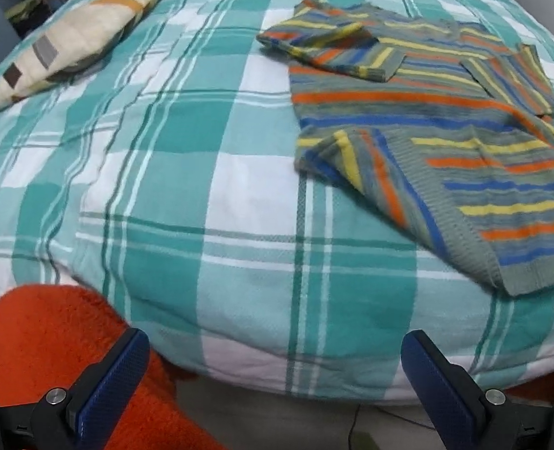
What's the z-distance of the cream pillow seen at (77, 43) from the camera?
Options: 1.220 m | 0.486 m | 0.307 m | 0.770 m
0.307 m
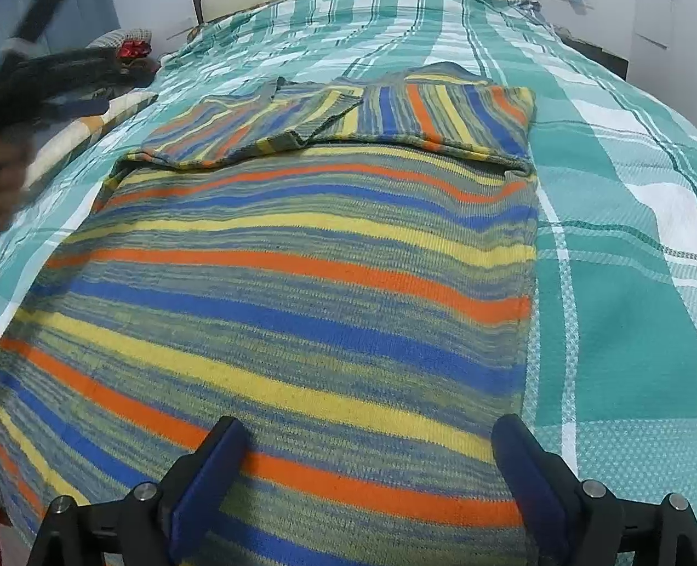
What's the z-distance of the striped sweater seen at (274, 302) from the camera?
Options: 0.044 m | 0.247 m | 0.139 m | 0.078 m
0.139 m
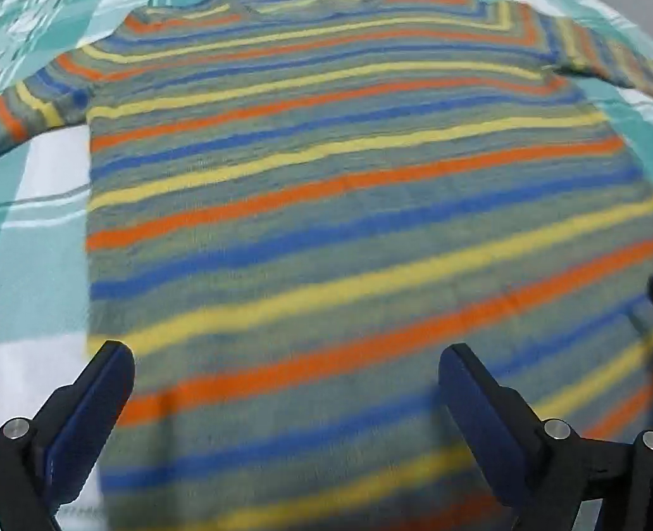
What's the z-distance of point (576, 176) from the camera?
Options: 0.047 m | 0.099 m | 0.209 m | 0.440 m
0.209 m
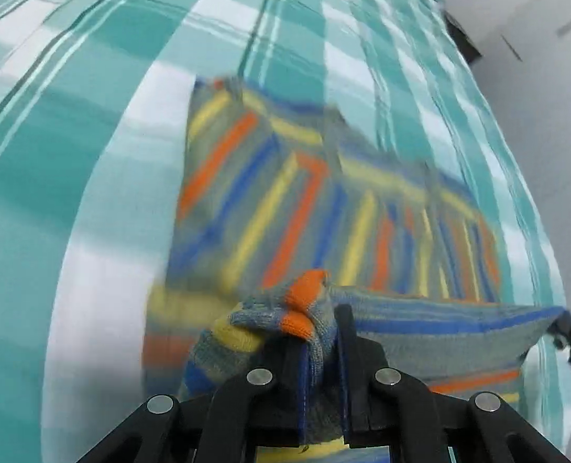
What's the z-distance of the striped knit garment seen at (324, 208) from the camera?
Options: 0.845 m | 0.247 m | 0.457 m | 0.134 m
0.247 m
